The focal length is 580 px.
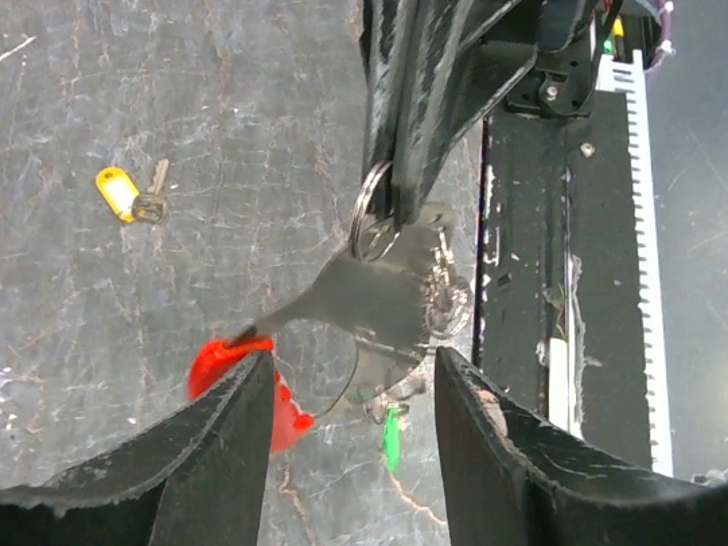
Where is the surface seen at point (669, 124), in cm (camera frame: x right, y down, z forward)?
(24.6, -12.0, 47.0)

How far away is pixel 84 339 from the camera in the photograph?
37.8 centimetres

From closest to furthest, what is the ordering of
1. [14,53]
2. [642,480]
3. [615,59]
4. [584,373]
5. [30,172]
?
[642,480]
[584,373]
[30,172]
[14,53]
[615,59]

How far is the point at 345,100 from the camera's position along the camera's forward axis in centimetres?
46.2

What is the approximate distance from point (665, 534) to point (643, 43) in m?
0.552

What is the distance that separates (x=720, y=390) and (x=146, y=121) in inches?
17.84

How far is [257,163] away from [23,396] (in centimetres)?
22.2

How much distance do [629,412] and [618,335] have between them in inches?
2.05

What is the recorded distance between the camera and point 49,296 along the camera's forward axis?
1.271 ft

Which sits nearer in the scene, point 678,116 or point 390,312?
point 390,312

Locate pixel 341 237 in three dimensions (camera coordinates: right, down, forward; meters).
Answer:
(-0.017, -0.025, 0.417)

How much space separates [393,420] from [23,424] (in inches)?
9.10

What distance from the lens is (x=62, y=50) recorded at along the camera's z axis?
0.465m

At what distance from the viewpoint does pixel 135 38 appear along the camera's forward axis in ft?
1.558

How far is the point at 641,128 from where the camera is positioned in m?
0.467

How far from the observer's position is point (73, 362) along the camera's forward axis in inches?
14.63

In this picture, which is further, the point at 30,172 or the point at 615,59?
the point at 615,59

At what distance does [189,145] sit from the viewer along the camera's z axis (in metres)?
0.438

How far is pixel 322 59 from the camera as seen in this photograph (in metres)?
0.477

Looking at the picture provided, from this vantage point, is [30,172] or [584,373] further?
[30,172]

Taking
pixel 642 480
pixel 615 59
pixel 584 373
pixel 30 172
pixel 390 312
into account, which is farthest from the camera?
pixel 615 59

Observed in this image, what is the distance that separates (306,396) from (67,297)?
0.174 metres

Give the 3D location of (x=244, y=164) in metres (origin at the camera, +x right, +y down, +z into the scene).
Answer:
(-0.089, -0.081, 0.435)
